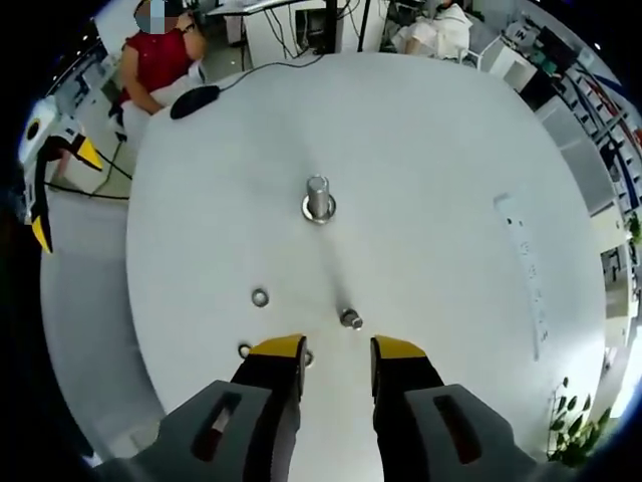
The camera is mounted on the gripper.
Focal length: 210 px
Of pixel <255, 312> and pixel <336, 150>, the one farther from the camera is pixel <336, 150>.
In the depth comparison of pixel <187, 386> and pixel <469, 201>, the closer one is pixel <187, 386>.
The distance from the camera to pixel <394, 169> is 0.260 meters.
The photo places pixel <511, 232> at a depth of 0.245 meters.
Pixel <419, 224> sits 0.241 meters from the camera.
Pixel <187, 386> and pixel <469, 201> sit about 0.459 meters from each other.
